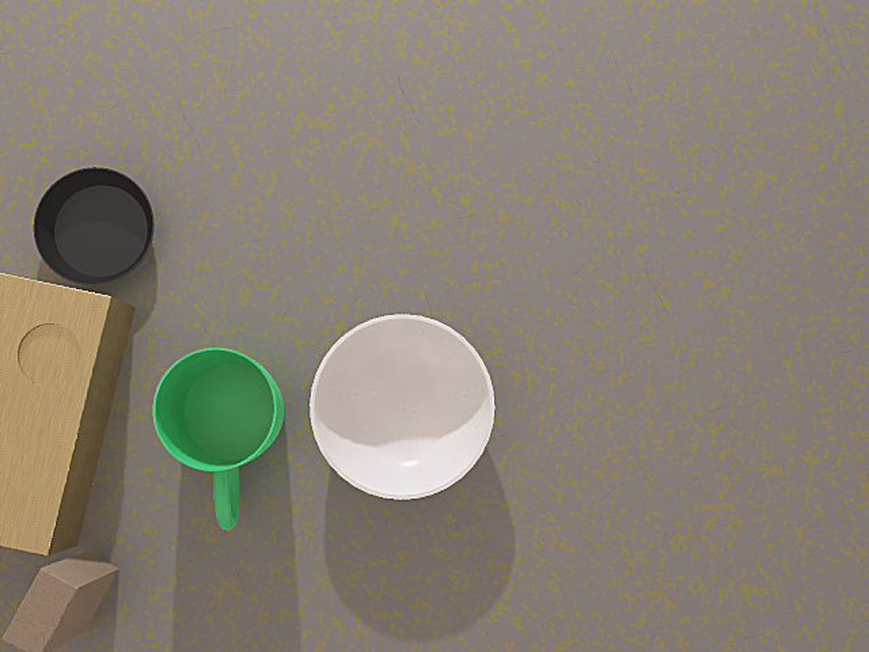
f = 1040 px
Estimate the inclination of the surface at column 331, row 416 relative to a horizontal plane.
About 51 degrees.
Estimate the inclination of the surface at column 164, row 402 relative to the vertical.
About 2 degrees.
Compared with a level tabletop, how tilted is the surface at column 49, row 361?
About 0 degrees.
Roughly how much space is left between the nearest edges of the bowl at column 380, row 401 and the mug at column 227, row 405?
About 0.020 m.
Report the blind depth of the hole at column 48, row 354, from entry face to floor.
About 0.004 m.
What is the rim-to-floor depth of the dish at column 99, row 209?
About 0.018 m.
